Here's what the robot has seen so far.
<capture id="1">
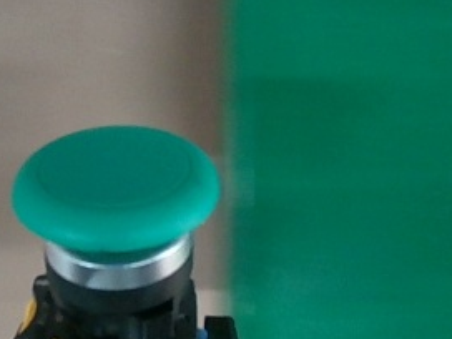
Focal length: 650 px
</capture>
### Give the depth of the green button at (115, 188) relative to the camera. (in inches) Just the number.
4.7

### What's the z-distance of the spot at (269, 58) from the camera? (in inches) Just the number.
7.5

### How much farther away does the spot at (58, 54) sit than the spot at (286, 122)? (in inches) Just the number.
1.9

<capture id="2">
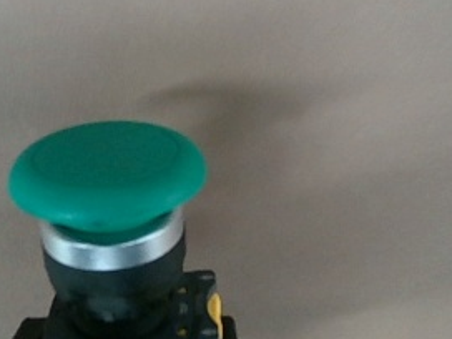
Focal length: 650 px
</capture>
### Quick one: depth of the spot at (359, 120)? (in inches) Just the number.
6.4

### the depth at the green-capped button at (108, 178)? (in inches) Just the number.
4.6

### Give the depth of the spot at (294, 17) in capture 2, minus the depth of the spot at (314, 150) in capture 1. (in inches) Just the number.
-2.2

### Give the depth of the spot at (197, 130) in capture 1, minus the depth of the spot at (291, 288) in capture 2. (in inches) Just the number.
3.6

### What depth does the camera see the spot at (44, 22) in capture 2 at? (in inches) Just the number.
6.0

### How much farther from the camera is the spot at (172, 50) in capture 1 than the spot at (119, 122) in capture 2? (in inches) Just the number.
4.8

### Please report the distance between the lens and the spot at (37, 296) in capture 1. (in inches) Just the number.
5.6

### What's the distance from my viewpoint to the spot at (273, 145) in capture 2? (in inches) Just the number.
6.5

